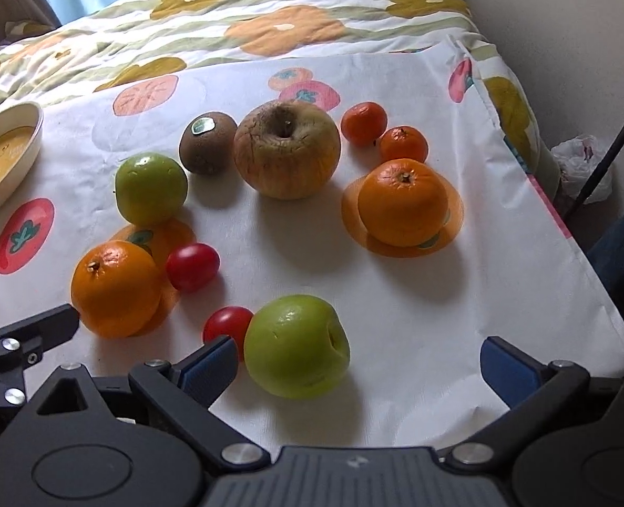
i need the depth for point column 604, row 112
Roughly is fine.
The depth is 61 centimeters.
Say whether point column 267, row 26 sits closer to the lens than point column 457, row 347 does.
No.
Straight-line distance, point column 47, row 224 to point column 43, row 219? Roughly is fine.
Approximately 1 centimeter.
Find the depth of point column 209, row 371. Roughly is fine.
It's roughly 11 centimeters from the lens.
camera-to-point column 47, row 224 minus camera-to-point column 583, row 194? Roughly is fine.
Estimated -24 centimeters.
